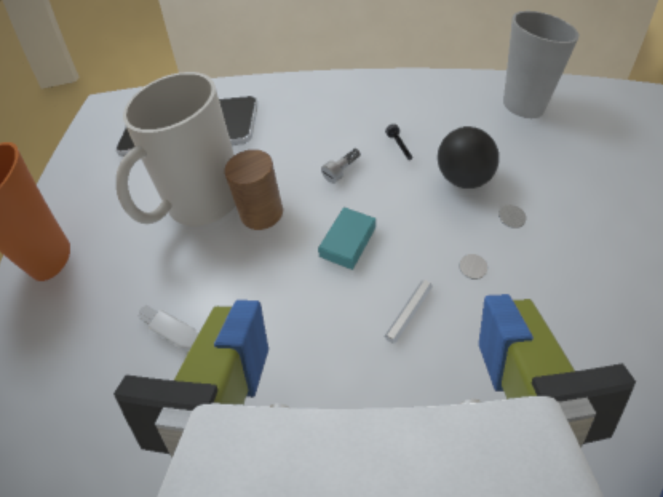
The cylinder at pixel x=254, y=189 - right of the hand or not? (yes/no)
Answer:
No
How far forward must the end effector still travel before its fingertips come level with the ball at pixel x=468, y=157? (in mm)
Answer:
About 231 millimetres.
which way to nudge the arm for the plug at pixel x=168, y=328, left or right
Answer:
Left, I think.
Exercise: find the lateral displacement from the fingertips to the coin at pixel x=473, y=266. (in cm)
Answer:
8 centimetres to the right or so.
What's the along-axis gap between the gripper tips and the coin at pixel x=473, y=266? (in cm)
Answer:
The coin at pixel x=473, y=266 is 19 centimetres ahead.
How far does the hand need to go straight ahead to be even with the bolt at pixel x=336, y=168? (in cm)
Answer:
It's 26 centimetres.
